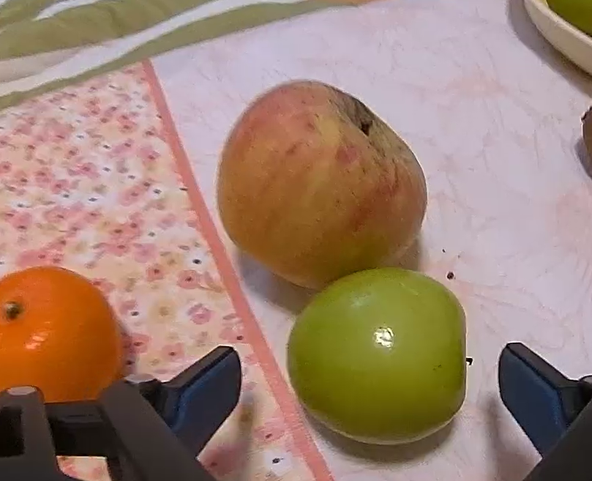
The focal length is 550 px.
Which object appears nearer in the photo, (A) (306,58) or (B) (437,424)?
(B) (437,424)

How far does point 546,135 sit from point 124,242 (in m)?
0.208

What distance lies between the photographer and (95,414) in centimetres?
9.8

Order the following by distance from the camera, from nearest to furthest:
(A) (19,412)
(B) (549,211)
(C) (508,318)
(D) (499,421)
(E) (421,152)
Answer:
(A) (19,412) → (D) (499,421) → (C) (508,318) → (B) (549,211) → (E) (421,152)

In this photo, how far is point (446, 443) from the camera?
0.169m

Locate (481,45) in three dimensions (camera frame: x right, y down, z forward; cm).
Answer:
(10.8, -11.7, 29.8)

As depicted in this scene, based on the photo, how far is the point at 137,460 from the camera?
7.8cm

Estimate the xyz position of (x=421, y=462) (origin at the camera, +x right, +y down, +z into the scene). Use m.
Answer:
(0.040, 0.073, 0.166)

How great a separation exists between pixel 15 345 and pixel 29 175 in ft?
0.427

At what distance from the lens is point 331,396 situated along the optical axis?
0.479 ft

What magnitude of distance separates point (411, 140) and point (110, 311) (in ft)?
0.511

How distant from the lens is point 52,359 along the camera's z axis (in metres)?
0.159

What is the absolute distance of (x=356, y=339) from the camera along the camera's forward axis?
14.6 centimetres

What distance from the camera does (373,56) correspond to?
295 mm

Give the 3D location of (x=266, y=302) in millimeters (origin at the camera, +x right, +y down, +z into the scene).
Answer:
(-11, 23, 206)

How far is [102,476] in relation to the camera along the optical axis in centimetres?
16.3

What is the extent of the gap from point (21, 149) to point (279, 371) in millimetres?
188

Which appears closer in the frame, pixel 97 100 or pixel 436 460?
pixel 436 460

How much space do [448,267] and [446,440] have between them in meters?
0.070

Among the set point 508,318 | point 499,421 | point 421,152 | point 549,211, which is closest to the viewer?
point 499,421

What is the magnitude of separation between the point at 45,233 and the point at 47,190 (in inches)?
1.03

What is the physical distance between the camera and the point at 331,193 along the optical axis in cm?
15.8

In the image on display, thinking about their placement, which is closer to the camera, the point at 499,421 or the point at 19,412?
the point at 19,412
